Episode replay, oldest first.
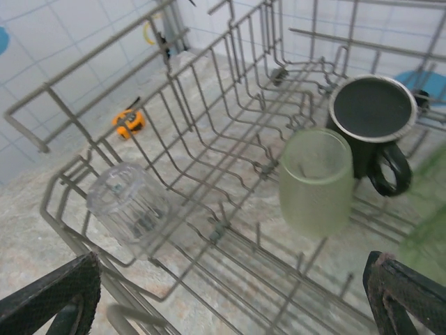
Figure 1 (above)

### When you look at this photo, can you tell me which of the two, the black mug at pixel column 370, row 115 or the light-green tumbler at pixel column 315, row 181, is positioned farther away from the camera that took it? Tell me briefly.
the black mug

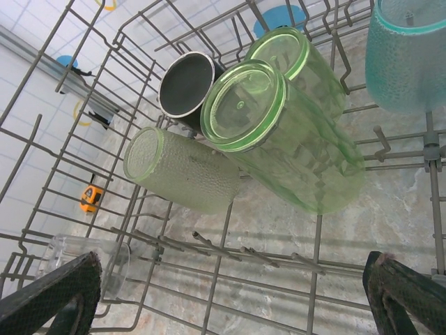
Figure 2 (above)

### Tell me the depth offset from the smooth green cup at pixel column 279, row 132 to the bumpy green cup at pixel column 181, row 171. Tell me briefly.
109mm behind.

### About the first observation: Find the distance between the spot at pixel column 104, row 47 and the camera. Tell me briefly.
The spot at pixel column 104, row 47 sits about 241mm away.

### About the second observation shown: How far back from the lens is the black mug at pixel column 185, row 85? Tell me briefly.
Roughly 302mm.

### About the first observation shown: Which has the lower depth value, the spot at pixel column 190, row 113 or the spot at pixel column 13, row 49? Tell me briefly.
That's the spot at pixel column 190, row 113.

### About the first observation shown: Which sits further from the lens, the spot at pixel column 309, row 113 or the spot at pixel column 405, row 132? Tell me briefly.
The spot at pixel column 309, row 113 is the farther one.

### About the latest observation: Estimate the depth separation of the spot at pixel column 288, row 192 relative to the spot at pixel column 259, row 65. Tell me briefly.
39mm more distance.

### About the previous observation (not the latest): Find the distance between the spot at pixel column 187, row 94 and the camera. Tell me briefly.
I'd say 577mm.

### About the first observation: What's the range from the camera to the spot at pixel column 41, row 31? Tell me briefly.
Looks like 503mm.

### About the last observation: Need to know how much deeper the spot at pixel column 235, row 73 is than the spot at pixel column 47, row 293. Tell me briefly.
About 110mm.

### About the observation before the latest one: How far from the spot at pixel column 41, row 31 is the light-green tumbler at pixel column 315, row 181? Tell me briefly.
Best guess: 569mm.

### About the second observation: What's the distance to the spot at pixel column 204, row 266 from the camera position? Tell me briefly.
Roughly 350mm.

